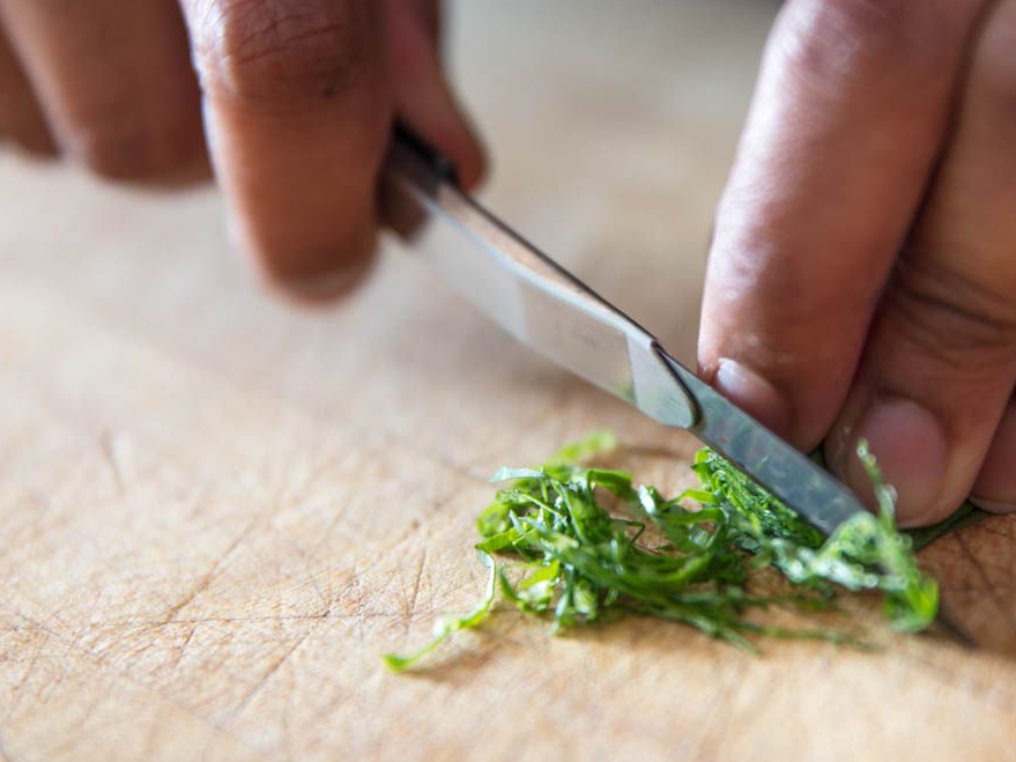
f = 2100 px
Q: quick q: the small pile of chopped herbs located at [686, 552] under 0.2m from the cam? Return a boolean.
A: False
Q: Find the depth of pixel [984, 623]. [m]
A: Approx. 0.224m.
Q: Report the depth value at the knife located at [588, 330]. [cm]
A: Approx. 24.9cm.
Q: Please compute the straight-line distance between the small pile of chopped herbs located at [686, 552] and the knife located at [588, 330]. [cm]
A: Approx. 2.9cm.
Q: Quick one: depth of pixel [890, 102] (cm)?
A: Approx. 21.7cm.
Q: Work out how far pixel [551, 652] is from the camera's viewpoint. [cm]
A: Approx. 22.8cm.
